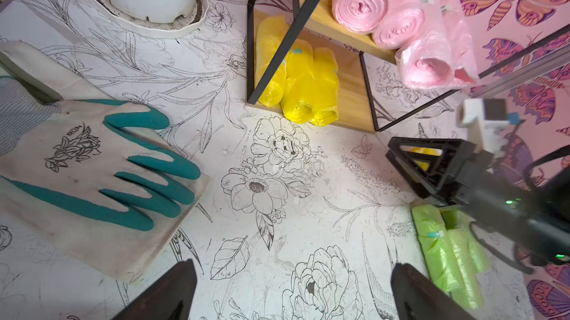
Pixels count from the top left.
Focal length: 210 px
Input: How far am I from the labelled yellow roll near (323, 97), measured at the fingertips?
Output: 29.9cm
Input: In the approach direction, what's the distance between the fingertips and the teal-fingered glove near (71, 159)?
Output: 12.1cm
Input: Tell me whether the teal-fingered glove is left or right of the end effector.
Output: left
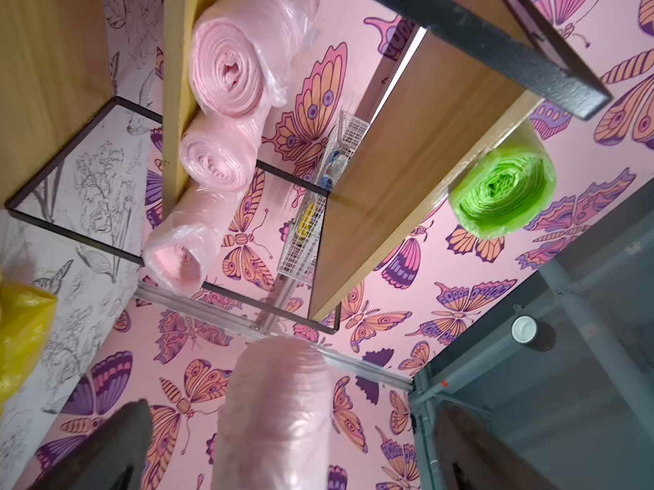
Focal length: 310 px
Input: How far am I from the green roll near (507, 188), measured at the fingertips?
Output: 18.2cm
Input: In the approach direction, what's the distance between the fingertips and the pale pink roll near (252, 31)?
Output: 12.5cm
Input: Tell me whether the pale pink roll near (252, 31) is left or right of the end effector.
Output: left
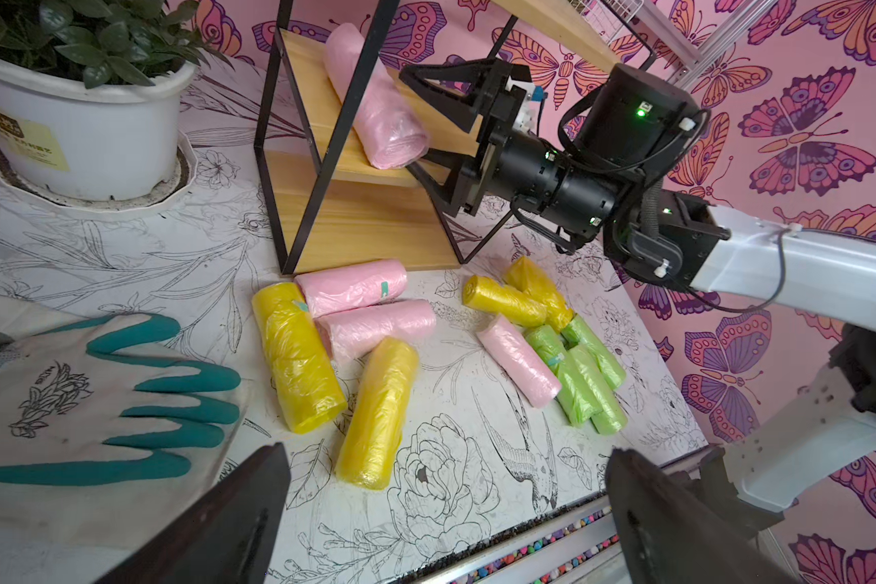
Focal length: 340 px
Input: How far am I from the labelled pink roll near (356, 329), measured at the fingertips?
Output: 29.6cm
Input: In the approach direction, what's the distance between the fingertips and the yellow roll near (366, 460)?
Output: 14.7cm
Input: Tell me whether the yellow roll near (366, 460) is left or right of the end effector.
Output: left
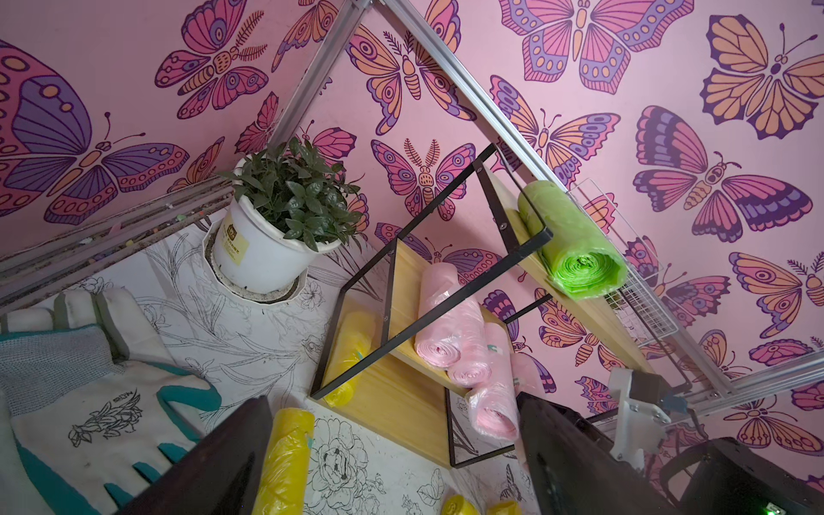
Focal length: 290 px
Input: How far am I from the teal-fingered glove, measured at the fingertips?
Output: 30.6cm
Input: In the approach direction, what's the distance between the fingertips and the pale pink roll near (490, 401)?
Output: 16.1cm
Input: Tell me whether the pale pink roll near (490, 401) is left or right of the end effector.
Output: right
